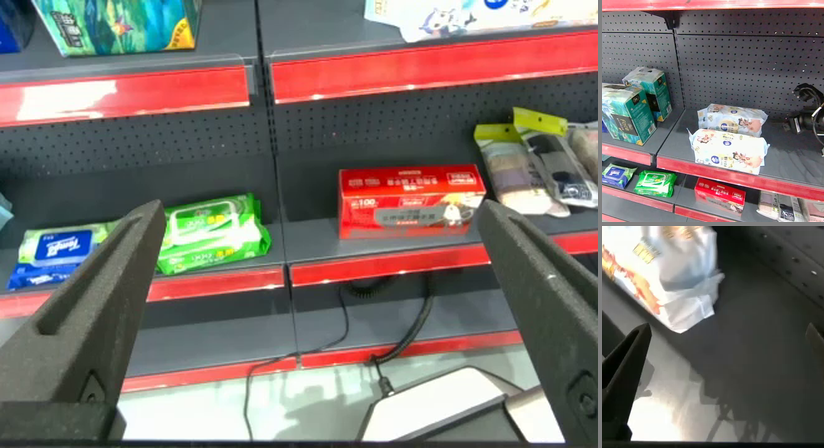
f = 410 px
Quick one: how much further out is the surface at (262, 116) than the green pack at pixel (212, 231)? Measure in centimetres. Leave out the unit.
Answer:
12.8
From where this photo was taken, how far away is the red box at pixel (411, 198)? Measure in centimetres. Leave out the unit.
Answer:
59.5
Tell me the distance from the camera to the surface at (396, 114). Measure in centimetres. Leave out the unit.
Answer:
76.0
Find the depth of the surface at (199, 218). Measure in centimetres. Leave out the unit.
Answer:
61.7
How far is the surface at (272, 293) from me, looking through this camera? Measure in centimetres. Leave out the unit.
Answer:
94.3
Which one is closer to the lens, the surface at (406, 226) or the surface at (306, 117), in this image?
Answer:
surface at (406, 226)
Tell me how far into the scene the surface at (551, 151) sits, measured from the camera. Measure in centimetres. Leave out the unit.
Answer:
69.9
